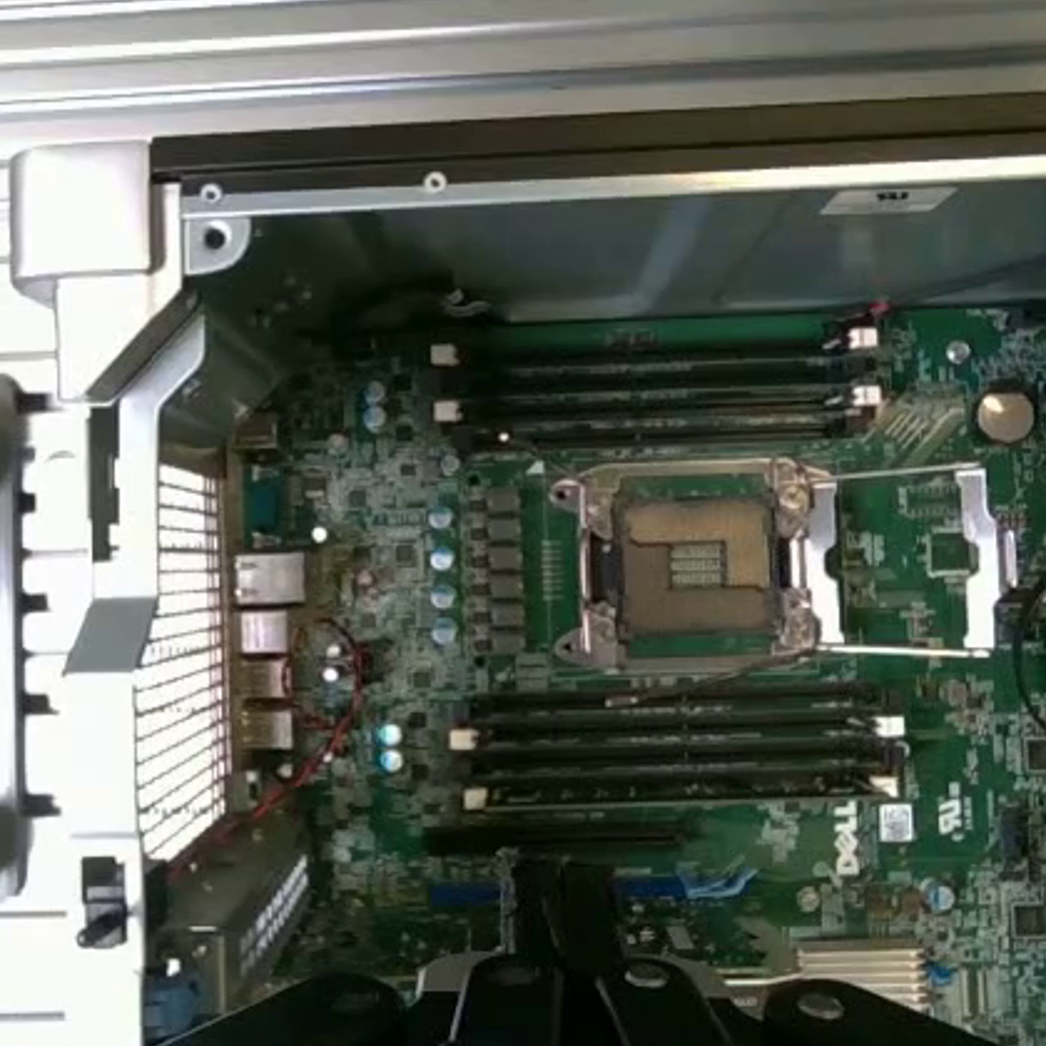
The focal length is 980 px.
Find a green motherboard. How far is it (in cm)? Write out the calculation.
Location: (447, 556)
Opposite edges: (301, 713), (1013, 695)
Size in the image = √((1013 - 301)² + (713 - 695)²) = 712 px
Real size ≈ 25.8 cm
Distance from the camera = focal length · real size / size in the image = 980 · 25.8 / 712 = 35.5 cm
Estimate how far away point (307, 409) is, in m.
0.36
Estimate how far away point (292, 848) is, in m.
0.33
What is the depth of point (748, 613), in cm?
35.3
